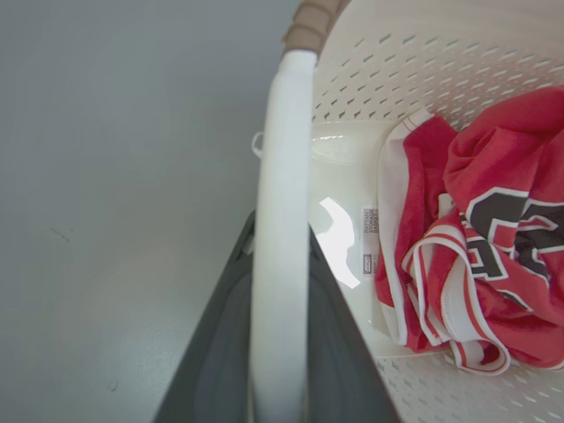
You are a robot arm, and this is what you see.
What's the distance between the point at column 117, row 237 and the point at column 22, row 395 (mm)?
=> Just about 140 mm.
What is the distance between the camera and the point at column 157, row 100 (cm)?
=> It's roughly 21.5 cm from the lens.
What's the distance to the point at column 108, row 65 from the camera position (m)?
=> 0.209 m from the camera.
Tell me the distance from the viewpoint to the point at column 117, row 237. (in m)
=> Estimated at 0.211 m.
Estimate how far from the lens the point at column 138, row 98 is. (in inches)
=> Roughly 8.4 in.
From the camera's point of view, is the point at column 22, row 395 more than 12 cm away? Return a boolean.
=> true
